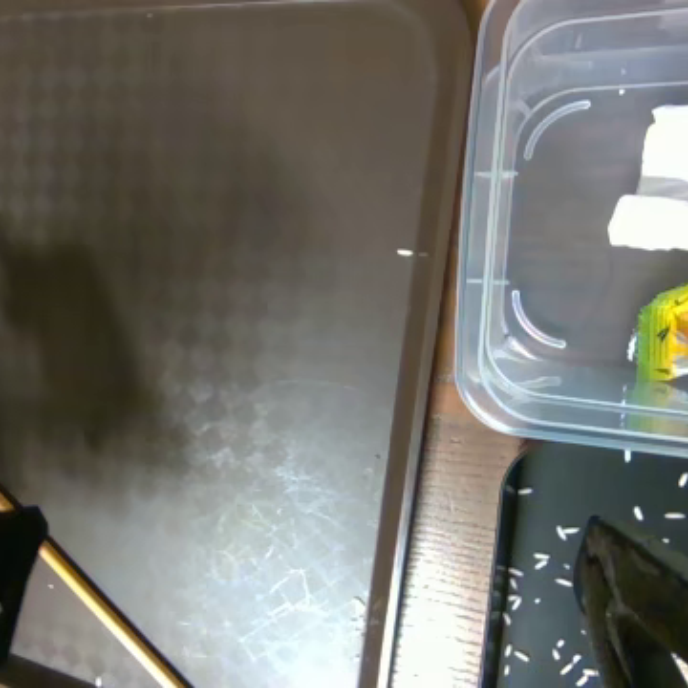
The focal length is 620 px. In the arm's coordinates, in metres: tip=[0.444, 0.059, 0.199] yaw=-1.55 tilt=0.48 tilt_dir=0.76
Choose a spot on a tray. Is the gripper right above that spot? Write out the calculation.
Tray: pixel (188, 153)
Spot straight below the gripper: (409, 384)
Offset right in the picture ≈ -0.112 m
Offset up in the picture ≈ 0.111 m
Picture right, in the arm's axes = (cos(yaw), sin(yaw)) = (cos(-1.55), sin(-1.55)) = (0.021, -1.000)
Picture up, in the arm's axes = (-sin(yaw), cos(yaw)) = (1.000, 0.021)
Move = offset right · picture right + offset up · picture up = -0.112 · (0.021, -1.000) + 0.111 · (1.000, 0.021) = (0.109, 0.114) m
New position = tip + move = (0.444, 0.059) + (0.109, 0.114) = (0.553, 0.173) m
Distance to move = √(0.109² + 0.114²) = 0.158 m
Lined up (within 0.02 m)? 0.158 ≥ 0.02, so no
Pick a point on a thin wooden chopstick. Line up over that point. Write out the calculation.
Thin wooden chopstick: pixel (121, 633)
Spot straight below the gripper: (409, 384)
Offset right in the picture ≈ -0.157 m
Offset up in the picture ≈ -0.154 m
Picture right, in the arm's axes = (cos(yaw), sin(yaw)) = (cos(-1.55), sin(-1.55)) = (0.021, -1.000)
Picture up, in the arm's axes = (-sin(yaw), cos(yaw)) = (1.000, 0.021)
Move = offset right · picture right + offset up · picture up = -0.157 · (0.021, -1.000) + (-0.154) · (1.000, 0.021) = (-0.157, 0.154) m
New position = tip + move = (0.444, 0.059) + (-0.157, 0.154) = (0.287, 0.213) m
Distance to move = √((-0.157)² + 0.154²) = 0.220 m
Lined up already (within 0.02 m)? 0.220 ≥ 0.02, so no
